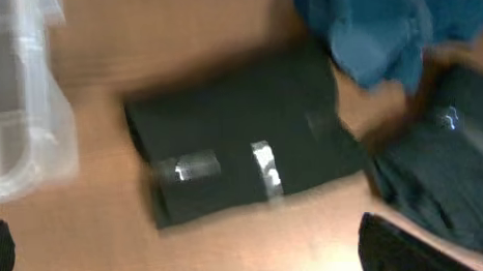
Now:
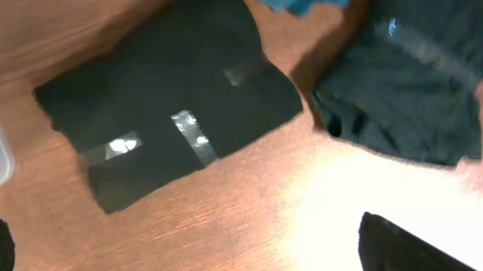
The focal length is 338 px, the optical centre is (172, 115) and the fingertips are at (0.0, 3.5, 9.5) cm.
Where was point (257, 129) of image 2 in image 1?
[324, 175]
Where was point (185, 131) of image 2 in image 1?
[260, 160]
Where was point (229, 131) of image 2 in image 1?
[299, 170]
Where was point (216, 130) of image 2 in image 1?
[287, 166]
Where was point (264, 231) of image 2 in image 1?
out of view
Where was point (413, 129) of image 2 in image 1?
[467, 209]
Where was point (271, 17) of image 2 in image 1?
[343, 84]
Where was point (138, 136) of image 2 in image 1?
[215, 154]
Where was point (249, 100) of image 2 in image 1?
[320, 147]
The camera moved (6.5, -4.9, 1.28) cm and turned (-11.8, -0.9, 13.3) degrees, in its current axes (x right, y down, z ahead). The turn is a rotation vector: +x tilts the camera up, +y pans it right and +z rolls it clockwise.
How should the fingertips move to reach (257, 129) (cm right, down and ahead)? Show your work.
Same point in image 1: (324, 175)
Lens distortion: small
Corrected for the turn = (324, 175) rotated by (11.8, 0.9, -13.3) degrees = (331, 68)
Parallax in x = 331 − 257 = 74 px
Pixels from centre = 331 − 172 = 159 px
Depth = (focal length × move right − pixels from centre × move ahead) / parallax = (338 × 6.5 − 159 × 1.28) / 74 = (2197 − 203.52) / 74 = 1993.48 / 74 = 26.9 cm
Right of the camera = (x − centre x) × depth / focal length = (257 − 172) × 26.9 / 338 = 6.8 cm
Down from the camera = (y − centre y) × depth / focal length = (129 − 115) × 26.9 / 338 = 1.1 cm
From the fingertips = (right, down, depth) − fingertips = (6.8, 1.1, 26.9) − (0.0, 3.5, 9.5) = (6.8, -2.4, 17.4) cm
Between the fingers? no
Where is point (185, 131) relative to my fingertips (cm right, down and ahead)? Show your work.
Same point in image 1: (260, 160)
Lens distortion: small
Corrected for the turn = (260, 160) rotated by (11.8, 0.9, -13.3) degrees = (266, 69)
Parallax in x = 266 − 185 = 81 px
Pixels from centre = 266 − 172 = 94 px
Depth = (focal length × move right − pixels from centre × move ahead) / parallax = (338 × 6.5 − 94 × 1.28) / 81 = (2197 − 120.32) / 81 = 2076.68 / 81 = 25.6 cm
Right of the camera = (x − centre x) × depth / focal length = (185 − 172) × 25.6 / 338 = 1.0 cm
Down from the camera = (y − centre y) × depth / focal length = (131 − 115) × 25.6 / 338 = 1.2 cm
From the fingertips = (right, down, depth) − fingertips = (1.0, 1.2, 25.6) − (0.0, 3.5, 9.5) = (1.0, -2.3, 16.1) cm
Between the fingers? no
